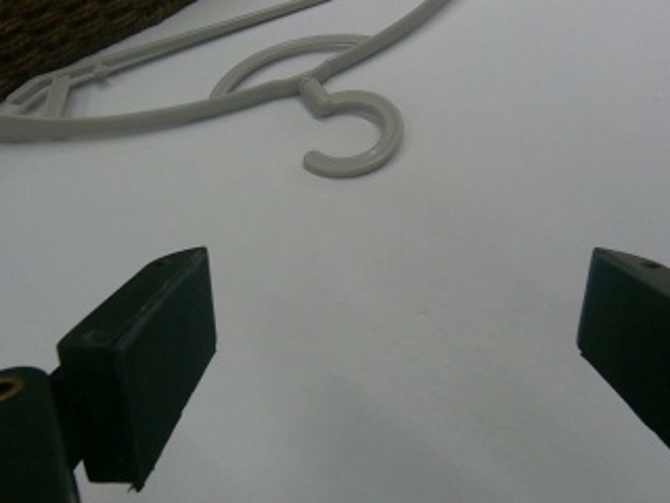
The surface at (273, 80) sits 30.9 cm from the camera.
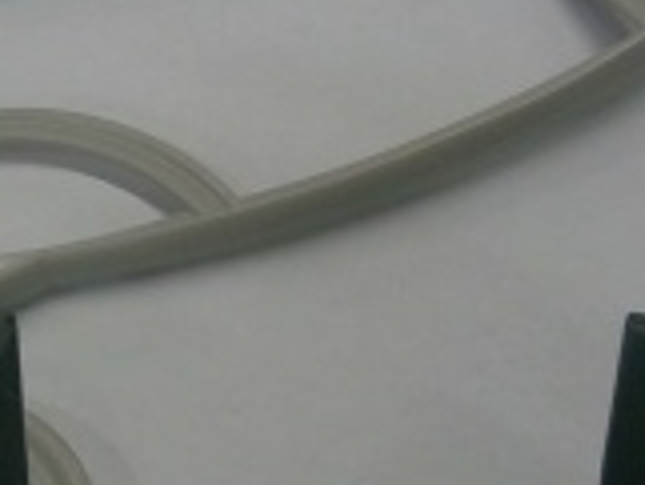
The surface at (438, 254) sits 18.7 cm from the camera.
